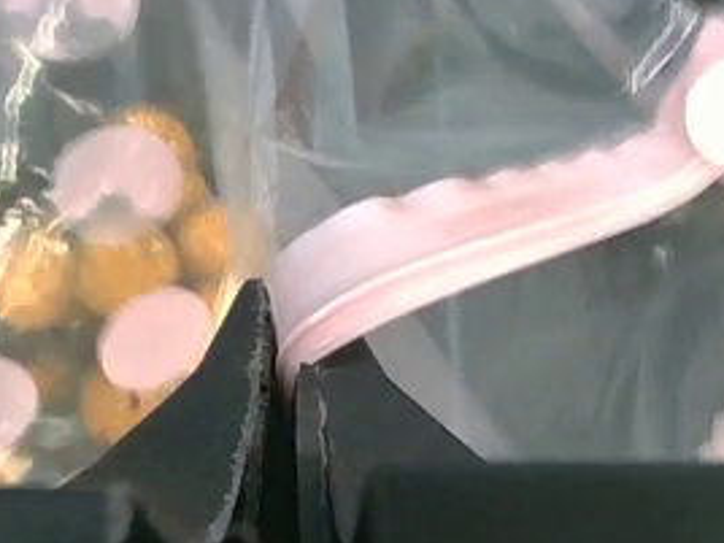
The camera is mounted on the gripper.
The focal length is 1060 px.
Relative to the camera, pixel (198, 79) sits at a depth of 325 mm.
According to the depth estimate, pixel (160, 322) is 302 mm from the camera.
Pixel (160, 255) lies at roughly 308 mm from the camera.
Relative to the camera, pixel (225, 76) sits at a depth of 329 mm.
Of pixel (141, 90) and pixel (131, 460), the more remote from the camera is pixel (141, 90).
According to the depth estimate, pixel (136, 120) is 315 mm from the camera.
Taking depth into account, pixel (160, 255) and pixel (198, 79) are 58 mm apart.
